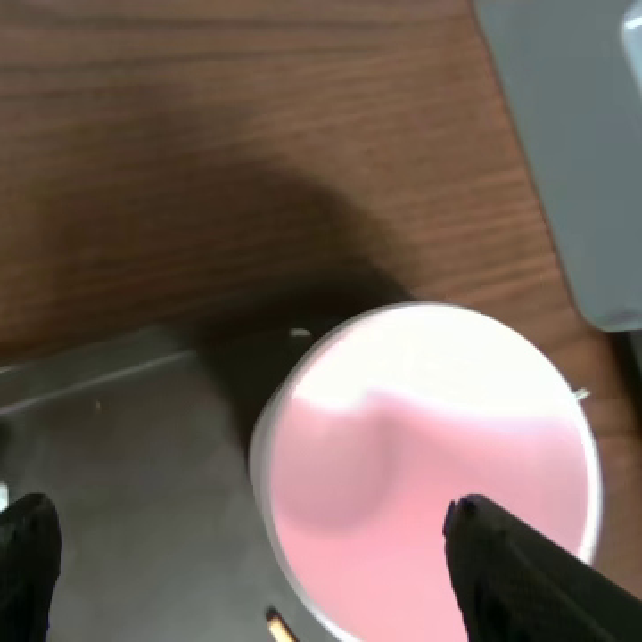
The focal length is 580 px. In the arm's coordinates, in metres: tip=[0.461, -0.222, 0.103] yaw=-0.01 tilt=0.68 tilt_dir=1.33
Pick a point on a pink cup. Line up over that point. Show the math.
Pink cup: at (464, 382)
Going straight down, the gripper lands at: (198, 482)
Offset right in the image ≈ 0.058 m
Offset up in the image ≈ 0.029 m
Image right, in the arm's axes = (cos(yaw), sin(yaw)) = (cos(-0.01), sin(-0.01)) = (1.000, -0.010)
Image up, in the arm's axes = (-sin(yaw), cos(yaw)) = (0.010, 1.000)
Move = offset right * image right + offset up * image up = 0.058 * (1.000, -0.010) + 0.029 * (0.010, 1.000) = (0.058, 0.028) m
New position = tip + move = (0.461, -0.222) + (0.058, 0.028) = (0.519, -0.194) m
Distance to move = sqrt(0.058^2 + 0.028^2) = 0.064 m
Lined up before the move (within 0.02 m)? 0.064 >= 0.02, so no
